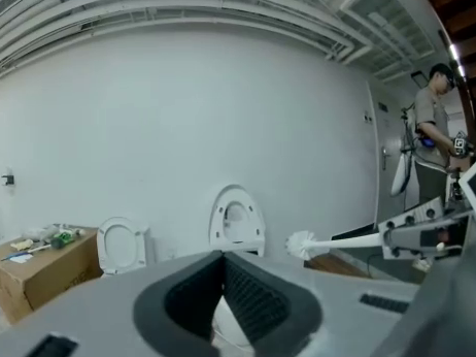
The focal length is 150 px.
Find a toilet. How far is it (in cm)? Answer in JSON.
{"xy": [236, 217], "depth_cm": 117.5}
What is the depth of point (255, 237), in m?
1.069
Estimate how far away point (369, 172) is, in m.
1.603
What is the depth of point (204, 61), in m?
1.238
